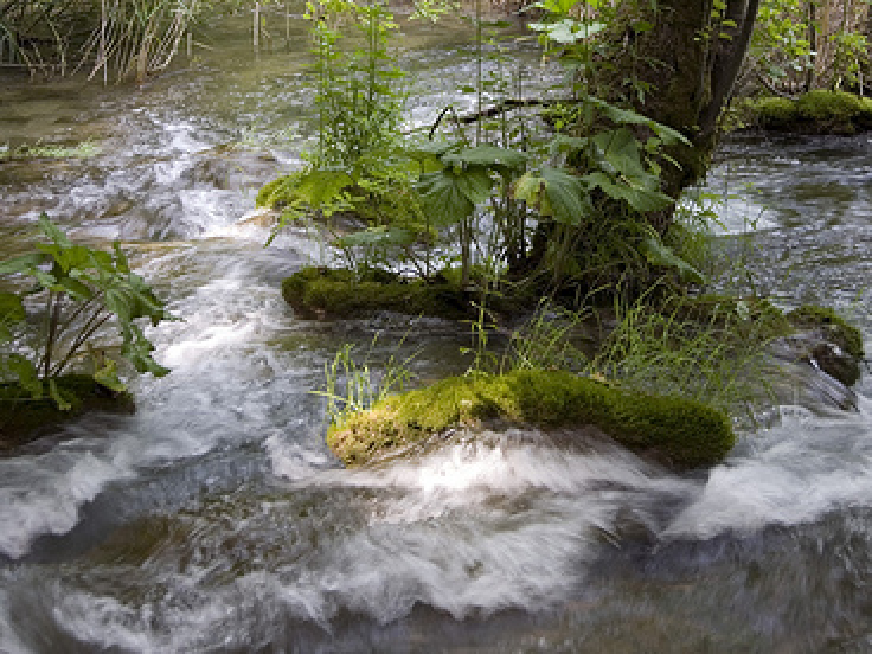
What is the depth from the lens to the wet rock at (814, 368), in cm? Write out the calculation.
Edges: (770, 372), (862, 371)
Real span across the line of sight ~ 33.3 cm
Span in the image = sqrt((862 - 770)**2 + (372 - 371)**2) = 92 px
Focal length ~ 850 px
Distance = focal length * real span / span in the image = 850 * 33.3 / 92 = 307.7 cm
